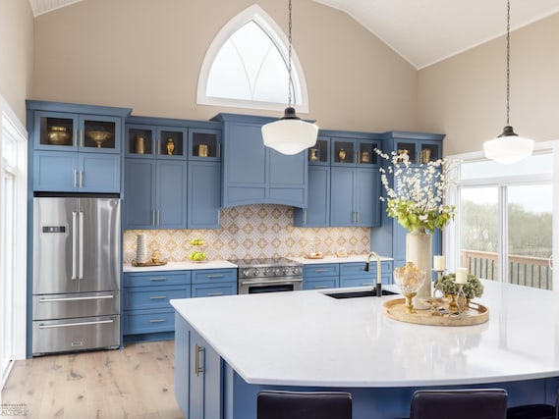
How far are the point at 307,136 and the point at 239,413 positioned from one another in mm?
1636

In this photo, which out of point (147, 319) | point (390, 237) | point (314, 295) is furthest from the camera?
point (390, 237)

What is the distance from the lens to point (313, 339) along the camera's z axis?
250cm

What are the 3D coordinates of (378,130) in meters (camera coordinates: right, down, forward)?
(1.40, -1.11, 7.21)

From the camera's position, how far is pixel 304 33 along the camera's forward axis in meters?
6.82

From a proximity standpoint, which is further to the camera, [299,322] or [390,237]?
[390,237]

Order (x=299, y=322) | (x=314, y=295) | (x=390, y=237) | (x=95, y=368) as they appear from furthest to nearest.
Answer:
1. (x=390, y=237)
2. (x=95, y=368)
3. (x=314, y=295)
4. (x=299, y=322)

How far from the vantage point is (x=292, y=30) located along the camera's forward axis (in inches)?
263

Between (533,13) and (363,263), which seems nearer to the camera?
(533,13)

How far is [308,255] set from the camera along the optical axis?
679 cm

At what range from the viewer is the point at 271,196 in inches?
242

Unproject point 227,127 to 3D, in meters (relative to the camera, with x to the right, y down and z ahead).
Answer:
(-0.60, -0.95, 5.90)

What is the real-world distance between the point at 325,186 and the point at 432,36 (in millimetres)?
2369

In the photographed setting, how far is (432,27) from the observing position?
6.40m

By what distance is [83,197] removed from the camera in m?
5.17

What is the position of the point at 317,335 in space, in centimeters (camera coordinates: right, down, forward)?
(19, 63, 258)

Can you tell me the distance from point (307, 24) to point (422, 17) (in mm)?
1491

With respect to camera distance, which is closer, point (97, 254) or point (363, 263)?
point (97, 254)

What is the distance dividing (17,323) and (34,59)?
9.19 feet

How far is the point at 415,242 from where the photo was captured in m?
3.22

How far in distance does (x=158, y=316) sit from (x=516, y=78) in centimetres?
474

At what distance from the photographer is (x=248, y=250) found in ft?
21.4

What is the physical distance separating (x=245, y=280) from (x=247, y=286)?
73mm
